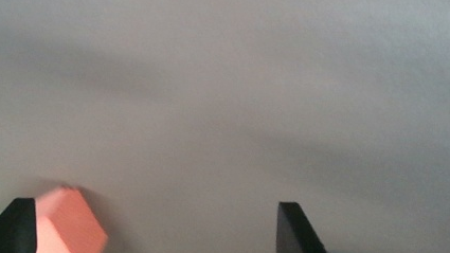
(1) Quick check: fingertips to the orange cube at (66,246), along the approach axis, how far?
Solution: 13.4 cm
(2) How far must the end effector travel sideways and vertically to aim directly at the orange cube at (66,246)?
Solution: left by 7.8 cm, down by 8.3 cm
